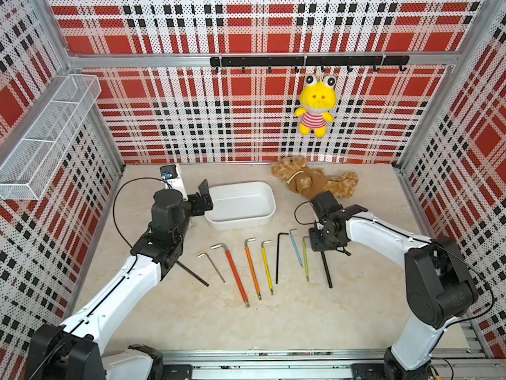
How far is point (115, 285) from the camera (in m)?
0.502
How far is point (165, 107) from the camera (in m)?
1.077
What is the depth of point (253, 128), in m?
1.171
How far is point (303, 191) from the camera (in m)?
1.073
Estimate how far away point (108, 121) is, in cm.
111.9
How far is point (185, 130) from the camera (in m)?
1.174
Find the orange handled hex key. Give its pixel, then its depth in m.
(252, 268), 0.944 m
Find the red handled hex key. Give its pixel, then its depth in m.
(230, 261), 0.959 m
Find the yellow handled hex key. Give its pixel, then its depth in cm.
(266, 263), 95.9 cm
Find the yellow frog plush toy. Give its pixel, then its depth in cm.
(317, 96), 93.0 cm
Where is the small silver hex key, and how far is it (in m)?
(203, 253), 0.977 m
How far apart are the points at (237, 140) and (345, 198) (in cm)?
48.5
